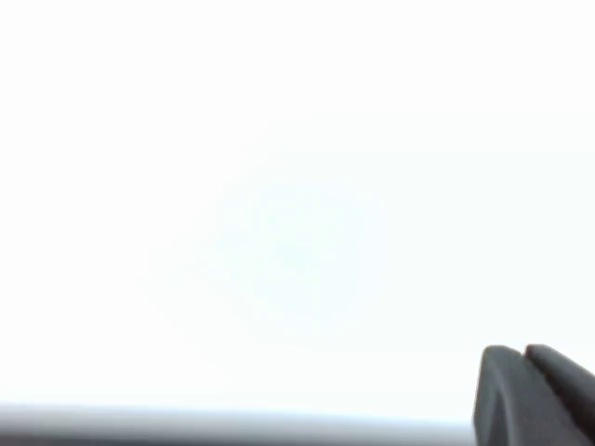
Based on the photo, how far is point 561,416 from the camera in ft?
0.289

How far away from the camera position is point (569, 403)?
0.094 meters

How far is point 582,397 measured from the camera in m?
0.094

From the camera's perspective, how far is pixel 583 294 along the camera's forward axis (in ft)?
1.879

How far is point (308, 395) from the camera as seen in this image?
0.625m

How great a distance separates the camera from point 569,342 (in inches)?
23.14

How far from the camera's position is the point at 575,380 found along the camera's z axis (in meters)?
0.099
